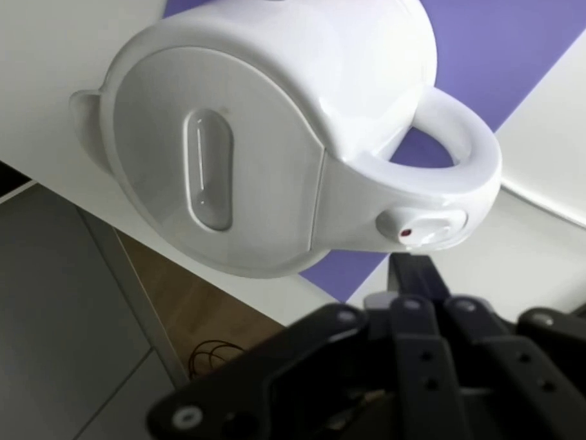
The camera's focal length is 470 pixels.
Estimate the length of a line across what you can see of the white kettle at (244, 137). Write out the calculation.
Physical size ≈ 20.2 cm
Edge pixels: (100, 162), (459, 102)
Size in pixels = √((459 − 100)² + (162 − 102)²) = 364 px
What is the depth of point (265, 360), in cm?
10.2
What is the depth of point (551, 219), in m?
0.358
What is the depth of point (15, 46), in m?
0.444
